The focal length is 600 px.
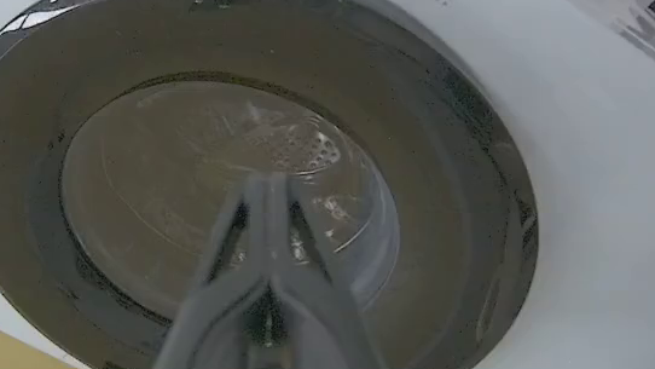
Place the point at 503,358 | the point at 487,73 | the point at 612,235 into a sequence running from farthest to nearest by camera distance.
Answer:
the point at 503,358 → the point at 612,235 → the point at 487,73

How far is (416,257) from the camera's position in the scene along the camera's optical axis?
1.666 ft

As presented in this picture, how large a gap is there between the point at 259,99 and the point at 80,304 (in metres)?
0.29

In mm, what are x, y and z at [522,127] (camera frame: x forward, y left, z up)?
(451, -142, 42)

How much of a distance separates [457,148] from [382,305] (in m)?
0.18

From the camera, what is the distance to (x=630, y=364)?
60.8cm

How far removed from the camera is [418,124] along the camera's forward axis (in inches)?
16.48

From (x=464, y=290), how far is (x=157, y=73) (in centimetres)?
30.1

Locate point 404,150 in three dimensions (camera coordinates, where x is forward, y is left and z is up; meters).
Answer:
(0.439, -0.055, 0.025)

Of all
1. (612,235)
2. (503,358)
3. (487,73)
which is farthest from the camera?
(503,358)

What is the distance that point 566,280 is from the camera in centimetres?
54.2

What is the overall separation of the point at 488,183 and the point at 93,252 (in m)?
0.37

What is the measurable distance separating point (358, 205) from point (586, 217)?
0.604ft

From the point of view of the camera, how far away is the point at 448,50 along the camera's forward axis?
1.331 ft

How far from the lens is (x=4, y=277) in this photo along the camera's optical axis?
1.772ft

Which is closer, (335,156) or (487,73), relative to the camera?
(487,73)

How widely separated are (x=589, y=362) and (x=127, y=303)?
0.46m

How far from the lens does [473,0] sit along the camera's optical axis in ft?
1.30

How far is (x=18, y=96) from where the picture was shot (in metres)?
0.42

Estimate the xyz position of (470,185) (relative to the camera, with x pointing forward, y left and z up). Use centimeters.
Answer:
(44.5, -10.3, 0.0)

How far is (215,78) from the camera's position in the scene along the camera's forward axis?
0.42 metres

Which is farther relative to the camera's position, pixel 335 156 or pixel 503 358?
pixel 503 358
